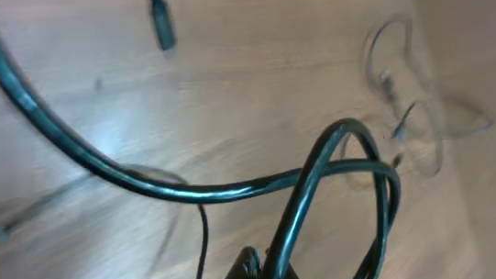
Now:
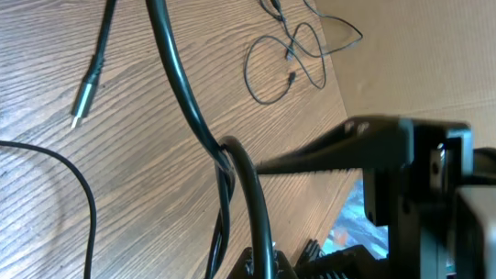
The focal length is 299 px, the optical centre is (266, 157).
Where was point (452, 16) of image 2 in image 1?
out of view
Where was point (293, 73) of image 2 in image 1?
[401, 155]
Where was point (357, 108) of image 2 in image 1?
[478, 204]
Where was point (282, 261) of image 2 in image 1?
on the gripper
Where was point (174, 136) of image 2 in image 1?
[254, 211]
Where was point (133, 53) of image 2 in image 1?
[231, 128]
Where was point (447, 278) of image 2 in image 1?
out of view
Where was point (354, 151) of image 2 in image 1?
moved
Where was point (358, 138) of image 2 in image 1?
moved
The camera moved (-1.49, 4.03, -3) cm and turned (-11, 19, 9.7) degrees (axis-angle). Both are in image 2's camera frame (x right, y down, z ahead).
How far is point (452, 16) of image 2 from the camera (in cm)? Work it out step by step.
Same point in image 1: out of view, so can't triangulate
Estimated depth ≈ 68.7 cm
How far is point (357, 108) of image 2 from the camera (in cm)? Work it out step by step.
Same point in image 1: (478, 204)
Lens distortion: small
Corrected for the turn = (478, 204) rotated by (11, -19, -9.7) degrees = (353, 120)
Parallax in y = 120 - 108 = 12 px
Pixels from centre = 120 - 157 = -37 px
Depth = (focal length · move down - pixels from centre · move ahead) / parallax = (299 · 4.03 - (-37) · (-3)) / 12 = (1204.97 - 111) / 12 = 1093.97 / 12 = 91.2 cm
